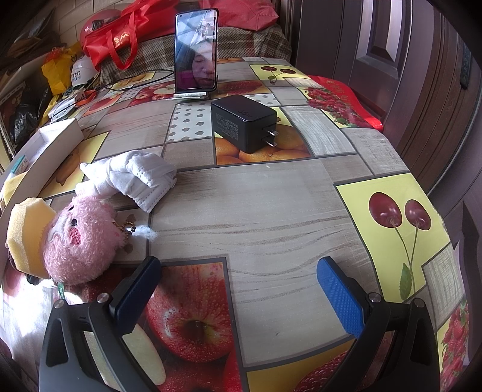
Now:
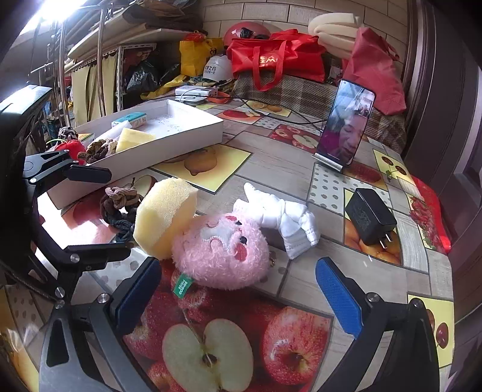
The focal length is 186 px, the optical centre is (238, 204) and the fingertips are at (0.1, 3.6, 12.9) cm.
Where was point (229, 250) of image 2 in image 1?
[65, 240]
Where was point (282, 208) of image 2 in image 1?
[107, 168]
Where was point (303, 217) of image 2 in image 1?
[128, 163]
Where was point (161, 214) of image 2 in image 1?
[15, 238]
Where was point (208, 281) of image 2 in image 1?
[69, 278]
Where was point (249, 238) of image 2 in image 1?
[78, 217]
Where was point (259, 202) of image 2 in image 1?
[94, 175]
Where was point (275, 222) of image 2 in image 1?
[107, 185]
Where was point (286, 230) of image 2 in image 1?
[120, 186]
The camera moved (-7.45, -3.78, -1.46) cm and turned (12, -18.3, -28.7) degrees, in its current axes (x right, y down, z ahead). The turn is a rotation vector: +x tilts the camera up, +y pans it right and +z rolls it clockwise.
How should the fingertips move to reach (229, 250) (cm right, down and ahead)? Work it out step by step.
Match in image 1: (65, 240)
Lens distortion: too large to triangulate
Depth ≈ 11.9 cm
Right of the camera = (x - centre x) × depth / focal length = (229 - 238) × 11.9 / 186 = -0.6 cm
Down from the camera = (y - centre y) × depth / focal length = (250 - 204) × 11.9 / 186 = 2.9 cm
Offset = (right, down, depth) - fingertips = (-0.6, 2.9, 11.9) - (0.1, 3.6, 12.9) = (-0.7, -0.7, -1.0) cm
Between the fingers? yes
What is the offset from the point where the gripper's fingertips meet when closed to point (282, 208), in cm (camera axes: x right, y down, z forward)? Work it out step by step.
Match in image 1: (107, 168)
Lens distortion: too large to triangulate
Depth ≈ 15.1 cm
Right of the camera = (x - centre x) × depth / focal length = (282 - 238) × 15.1 / 186 = 3.6 cm
Down from the camera = (y - centre y) × depth / focal length = (208 - 204) × 15.1 / 186 = 0.3 cm
Offset = (right, down, depth) - fingertips = (3.6, 0.3, 15.1) - (0.1, 3.6, 12.9) = (3.5, -3.3, 2.2) cm
Between the fingers? no
